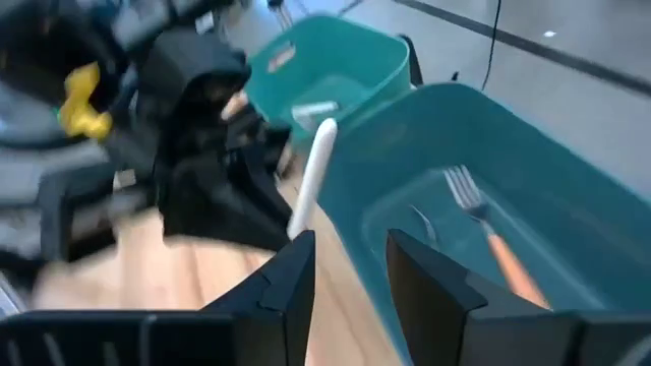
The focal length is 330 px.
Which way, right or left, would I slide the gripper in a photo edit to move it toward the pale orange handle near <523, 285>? right
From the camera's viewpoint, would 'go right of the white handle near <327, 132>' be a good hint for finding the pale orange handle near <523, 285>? yes
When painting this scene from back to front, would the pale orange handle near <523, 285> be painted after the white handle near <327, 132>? no
